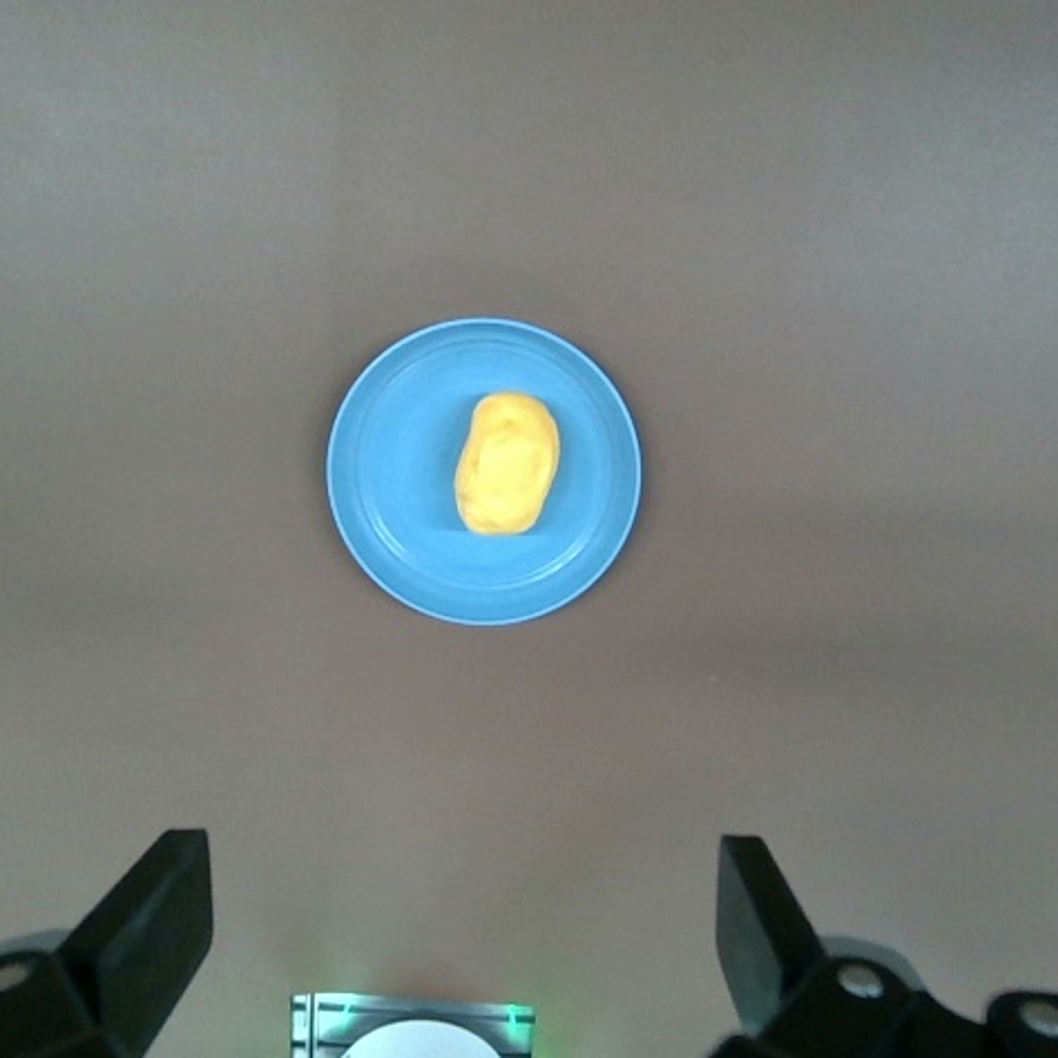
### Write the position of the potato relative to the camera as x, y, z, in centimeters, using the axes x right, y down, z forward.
(-1.3, -4.2, 51.0)

